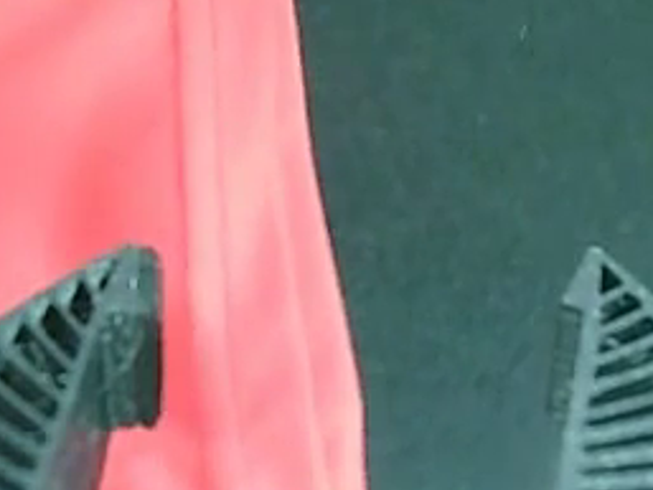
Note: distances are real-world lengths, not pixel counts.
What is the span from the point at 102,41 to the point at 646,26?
6.42 inches

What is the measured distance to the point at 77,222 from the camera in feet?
0.60

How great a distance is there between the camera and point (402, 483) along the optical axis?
0.806 ft

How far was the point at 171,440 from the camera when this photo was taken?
0.572ft

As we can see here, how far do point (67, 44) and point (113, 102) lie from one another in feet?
0.04

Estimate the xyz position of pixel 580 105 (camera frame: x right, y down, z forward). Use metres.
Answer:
(0.062, -0.034, 0.283)

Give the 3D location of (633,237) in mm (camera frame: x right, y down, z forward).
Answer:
(73, -2, 281)

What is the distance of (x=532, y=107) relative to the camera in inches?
10.92

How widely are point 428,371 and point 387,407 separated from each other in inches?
0.49

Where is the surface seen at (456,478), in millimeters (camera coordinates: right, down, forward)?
(27, 48, 250)

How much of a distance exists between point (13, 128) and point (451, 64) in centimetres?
12.0

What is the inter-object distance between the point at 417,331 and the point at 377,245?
0.02 meters

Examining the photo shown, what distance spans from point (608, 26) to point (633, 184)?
4.1 cm

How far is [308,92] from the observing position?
9.97 inches

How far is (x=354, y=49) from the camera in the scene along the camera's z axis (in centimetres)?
26.2

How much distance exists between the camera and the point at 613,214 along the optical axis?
0.920ft

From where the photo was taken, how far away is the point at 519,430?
259mm

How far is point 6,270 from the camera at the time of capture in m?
0.18
